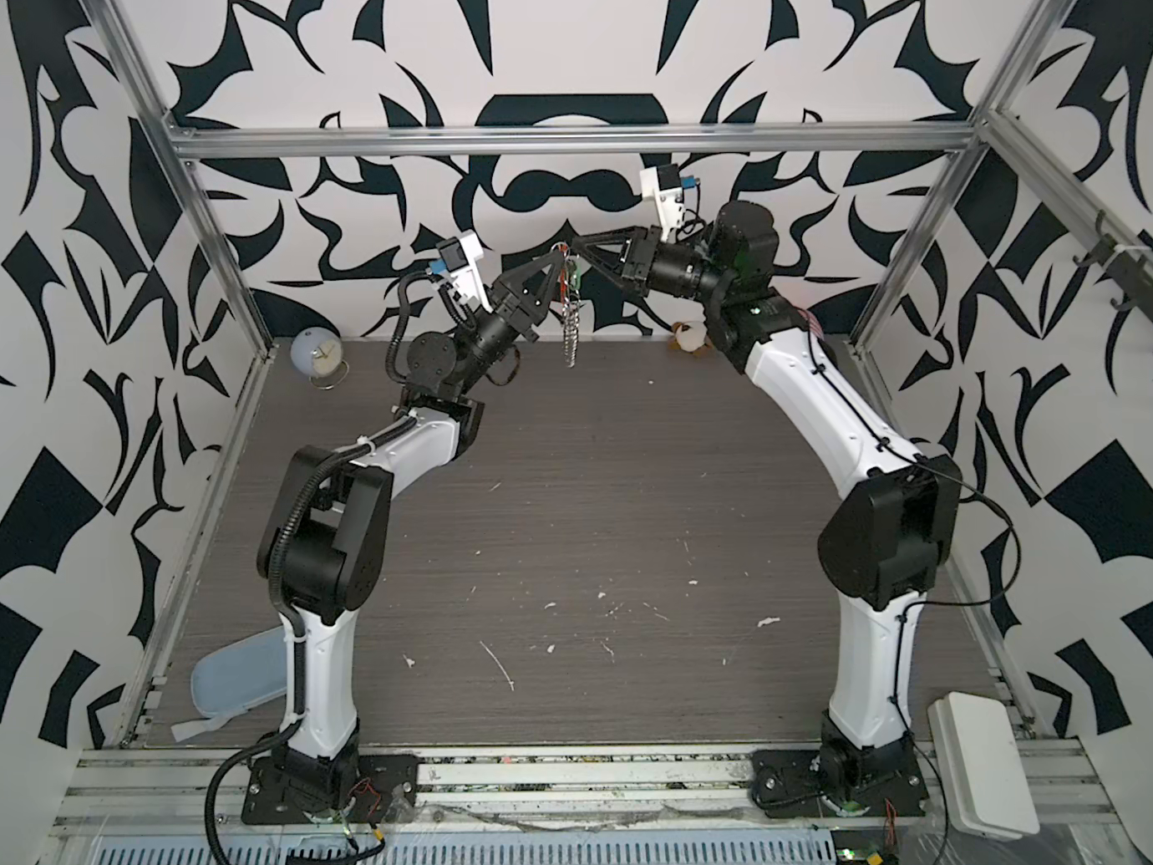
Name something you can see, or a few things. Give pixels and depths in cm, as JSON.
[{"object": "aluminium frame", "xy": [944, 131], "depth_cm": 96.8}]
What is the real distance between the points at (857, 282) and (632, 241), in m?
0.700
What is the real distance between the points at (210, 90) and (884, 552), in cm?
103.5
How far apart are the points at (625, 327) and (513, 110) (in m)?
0.483
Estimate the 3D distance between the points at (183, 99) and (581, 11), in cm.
58.8
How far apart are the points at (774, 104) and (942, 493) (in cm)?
66.3
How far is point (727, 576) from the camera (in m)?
0.934
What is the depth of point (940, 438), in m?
1.062
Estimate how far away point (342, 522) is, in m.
0.544
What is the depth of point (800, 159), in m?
1.008
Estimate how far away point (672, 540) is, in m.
0.971
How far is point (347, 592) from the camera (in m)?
0.540
